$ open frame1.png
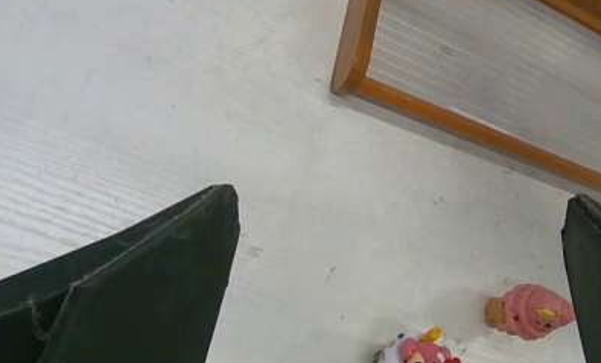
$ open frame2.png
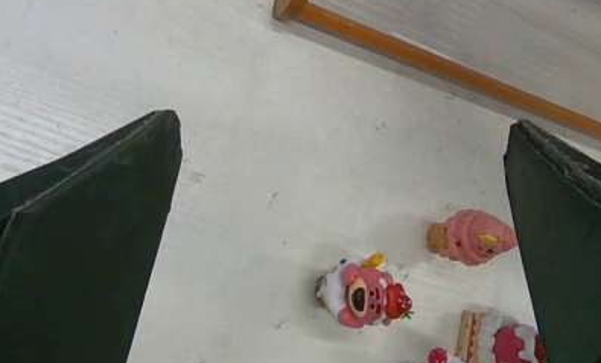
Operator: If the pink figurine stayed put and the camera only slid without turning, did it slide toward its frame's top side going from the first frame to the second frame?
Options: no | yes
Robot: no
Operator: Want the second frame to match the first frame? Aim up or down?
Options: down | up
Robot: up
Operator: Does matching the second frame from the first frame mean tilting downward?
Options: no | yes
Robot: yes
